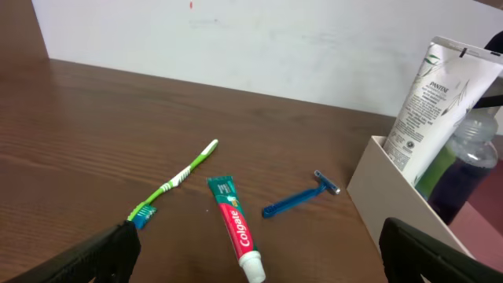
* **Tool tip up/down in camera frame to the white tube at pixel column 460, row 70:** up
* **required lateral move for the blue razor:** right
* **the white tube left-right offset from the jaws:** right: 7.5 inches
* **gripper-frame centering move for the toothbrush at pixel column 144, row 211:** left: 4.7 inches, down: 4.7 inches
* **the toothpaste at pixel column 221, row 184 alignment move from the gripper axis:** left: 1.6 inches, down: 4.7 inches
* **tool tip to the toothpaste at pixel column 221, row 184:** 9.2 inches
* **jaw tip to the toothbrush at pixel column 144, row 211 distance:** 8.7 inches
